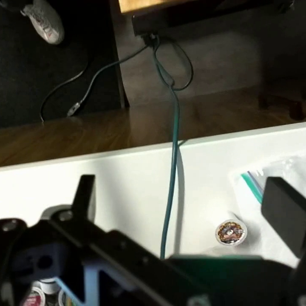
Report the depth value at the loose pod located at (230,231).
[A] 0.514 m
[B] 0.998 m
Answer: A
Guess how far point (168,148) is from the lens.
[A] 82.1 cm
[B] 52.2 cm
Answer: B
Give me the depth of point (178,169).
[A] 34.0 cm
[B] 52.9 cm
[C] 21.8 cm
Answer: B
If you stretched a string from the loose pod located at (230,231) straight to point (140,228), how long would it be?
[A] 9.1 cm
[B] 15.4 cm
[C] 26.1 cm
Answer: B
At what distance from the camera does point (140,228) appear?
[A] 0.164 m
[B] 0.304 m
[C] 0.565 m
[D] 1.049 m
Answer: C
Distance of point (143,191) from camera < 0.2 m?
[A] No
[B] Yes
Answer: A
